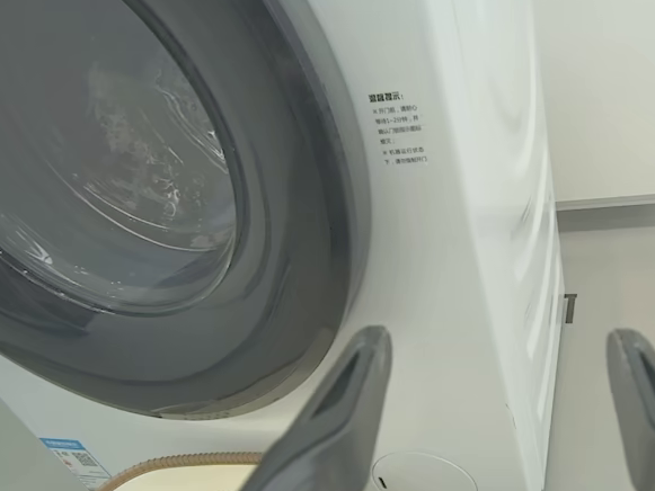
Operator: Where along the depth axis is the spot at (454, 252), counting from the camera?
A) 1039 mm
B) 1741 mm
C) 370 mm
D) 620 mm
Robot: C
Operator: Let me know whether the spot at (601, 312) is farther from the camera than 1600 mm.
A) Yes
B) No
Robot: B
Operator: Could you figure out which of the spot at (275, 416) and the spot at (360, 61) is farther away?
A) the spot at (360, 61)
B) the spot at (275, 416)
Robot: B
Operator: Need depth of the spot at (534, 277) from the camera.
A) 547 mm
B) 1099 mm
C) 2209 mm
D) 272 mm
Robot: A
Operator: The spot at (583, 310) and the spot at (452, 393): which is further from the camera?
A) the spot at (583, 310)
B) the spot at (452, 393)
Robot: A
